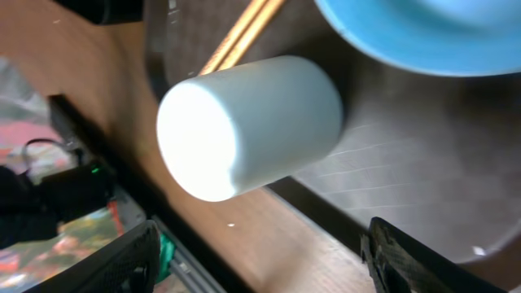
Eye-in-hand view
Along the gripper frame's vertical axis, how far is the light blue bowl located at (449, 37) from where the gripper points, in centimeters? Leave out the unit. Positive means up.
6.6
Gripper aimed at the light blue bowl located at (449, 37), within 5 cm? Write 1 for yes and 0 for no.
0
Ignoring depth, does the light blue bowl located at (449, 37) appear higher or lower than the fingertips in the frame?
higher
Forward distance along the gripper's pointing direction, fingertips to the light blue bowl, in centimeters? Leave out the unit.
5.3
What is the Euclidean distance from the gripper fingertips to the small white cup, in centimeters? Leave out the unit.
5.1
